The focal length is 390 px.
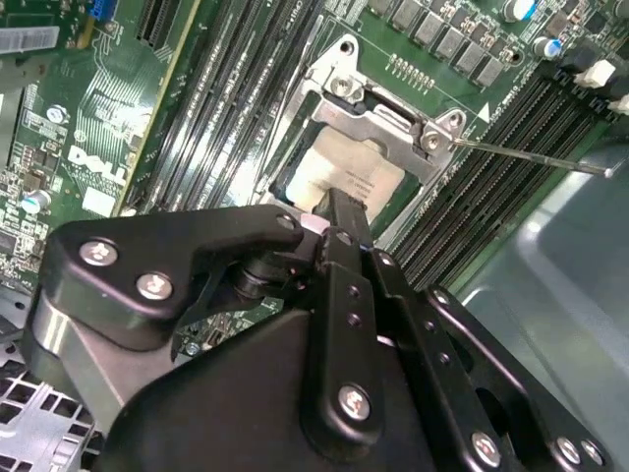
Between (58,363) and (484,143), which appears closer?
(58,363)

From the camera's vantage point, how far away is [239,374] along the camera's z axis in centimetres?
6.6

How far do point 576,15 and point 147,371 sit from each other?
192 mm

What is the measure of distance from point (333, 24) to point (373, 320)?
12.2 centimetres

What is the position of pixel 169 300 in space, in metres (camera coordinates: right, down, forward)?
(-0.025, 0.012, 0.068)

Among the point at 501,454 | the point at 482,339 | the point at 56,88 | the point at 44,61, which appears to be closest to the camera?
the point at 501,454

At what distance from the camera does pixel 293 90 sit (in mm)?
163

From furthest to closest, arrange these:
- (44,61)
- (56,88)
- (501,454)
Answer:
(56,88), (44,61), (501,454)

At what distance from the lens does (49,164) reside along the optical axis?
176 mm

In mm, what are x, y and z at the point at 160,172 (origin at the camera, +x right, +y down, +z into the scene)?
(-69, -28, 176)

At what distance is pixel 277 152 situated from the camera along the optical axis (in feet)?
0.574

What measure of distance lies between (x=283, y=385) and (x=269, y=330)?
0.043 ft

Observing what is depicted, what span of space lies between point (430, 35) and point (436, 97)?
26 mm

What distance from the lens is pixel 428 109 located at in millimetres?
169

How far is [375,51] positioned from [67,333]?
5.75 inches

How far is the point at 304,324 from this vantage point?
0.276 ft

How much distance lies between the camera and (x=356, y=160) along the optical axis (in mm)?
171

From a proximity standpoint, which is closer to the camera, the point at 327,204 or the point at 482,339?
the point at 482,339

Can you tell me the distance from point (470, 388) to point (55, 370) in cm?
8.2

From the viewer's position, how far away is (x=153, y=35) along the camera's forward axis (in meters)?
0.144

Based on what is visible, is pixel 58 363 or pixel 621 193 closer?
pixel 58 363

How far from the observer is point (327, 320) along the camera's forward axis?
79 mm

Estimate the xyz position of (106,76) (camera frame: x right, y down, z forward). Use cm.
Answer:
(-8.6, -6.5, 16.0)
